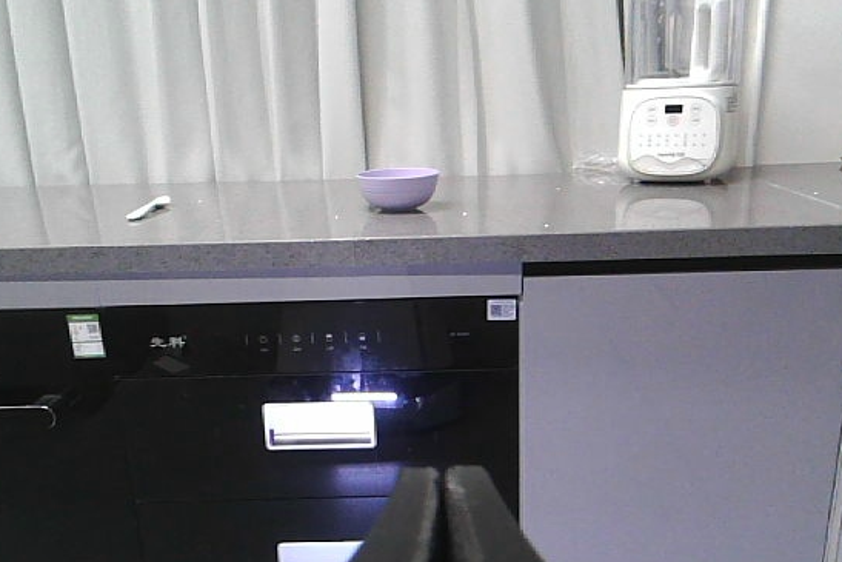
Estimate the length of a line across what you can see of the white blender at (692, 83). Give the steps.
Actual span: about 19.5 cm
Edge pixels: (627, 81), (737, 86)
Span in pixels = sqrt((737 - 627)^2 + (86 - 81)^2) = 110 px
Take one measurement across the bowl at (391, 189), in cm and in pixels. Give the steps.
Actual span: about 11.7 cm
Edge pixels: (360, 189), (434, 189)
Span in pixels = 434 - 360 = 74 px
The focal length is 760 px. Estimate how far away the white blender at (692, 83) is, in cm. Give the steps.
Distance = focal length * actual span / span in pixels = 760 * 19.5 / 110 = 134.7 cm
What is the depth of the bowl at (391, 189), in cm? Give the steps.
Distance = focal length * actual span / span in pixels = 760 * 11.7 / 74 = 120.2 cm
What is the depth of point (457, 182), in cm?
150.5
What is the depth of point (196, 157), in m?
1.616
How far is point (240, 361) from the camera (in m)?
1.083
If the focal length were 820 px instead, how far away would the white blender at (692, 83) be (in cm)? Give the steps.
Distance = focal length * actual span / span in pixels = 820 * 19.5 / 110 = 145.4 cm
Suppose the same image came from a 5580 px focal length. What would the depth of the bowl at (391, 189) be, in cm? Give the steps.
Distance = focal length * actual span / span in pixels = 5580 * 11.7 / 74 = 882.2 cm
